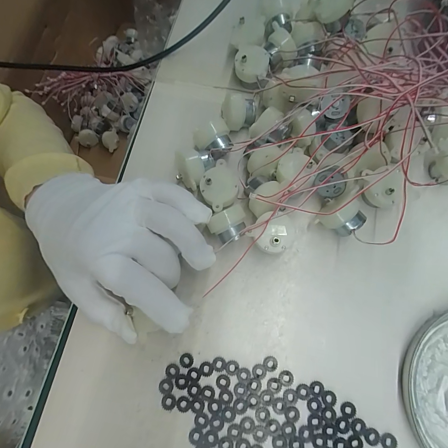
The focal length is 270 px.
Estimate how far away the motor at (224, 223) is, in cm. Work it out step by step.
Edges: (210, 232), (245, 214)
Real size ≈ 3.2 cm
Size in pixels = √((245 − 210)² + (232 − 214)²) = 39 px
Depth = focal length × real size ÷ size in pixels = 270 × 3.2 ÷ 39 = 22.2 cm
